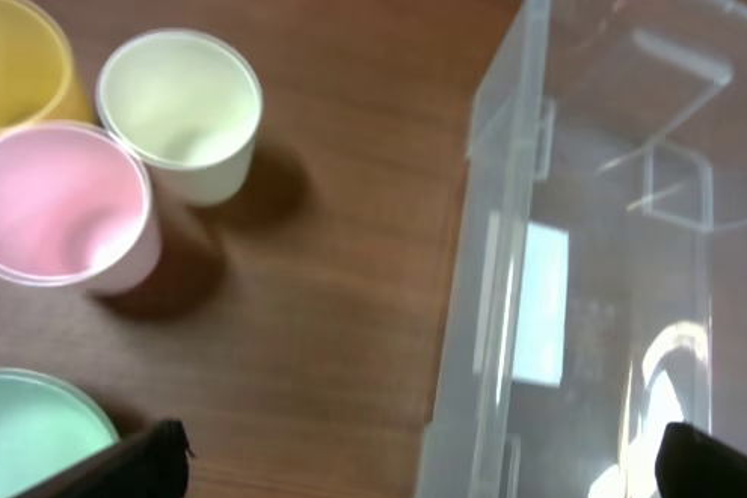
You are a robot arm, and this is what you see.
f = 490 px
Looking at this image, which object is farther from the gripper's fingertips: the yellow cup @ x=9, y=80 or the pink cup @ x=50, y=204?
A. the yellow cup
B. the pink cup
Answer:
A
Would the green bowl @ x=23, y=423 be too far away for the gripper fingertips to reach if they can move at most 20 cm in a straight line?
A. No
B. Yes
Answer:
B
